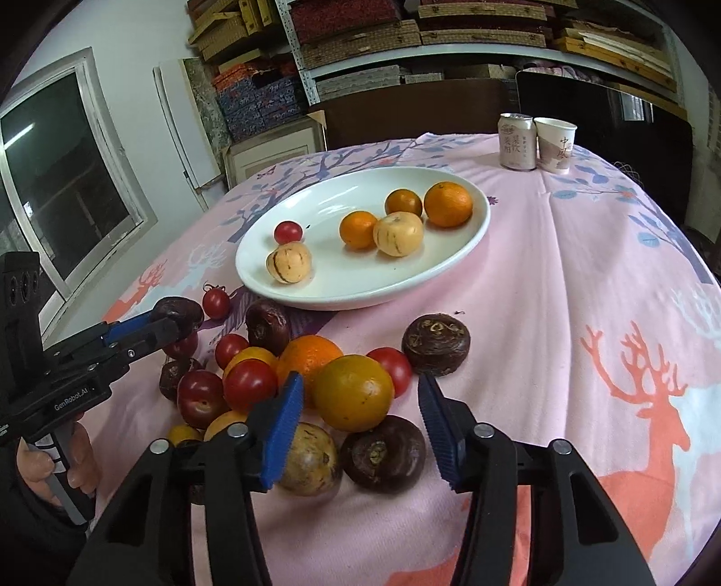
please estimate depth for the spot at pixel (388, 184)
33.9 cm
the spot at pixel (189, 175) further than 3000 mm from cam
no
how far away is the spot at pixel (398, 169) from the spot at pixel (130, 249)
128.8 cm
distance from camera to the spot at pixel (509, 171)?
35.2 cm
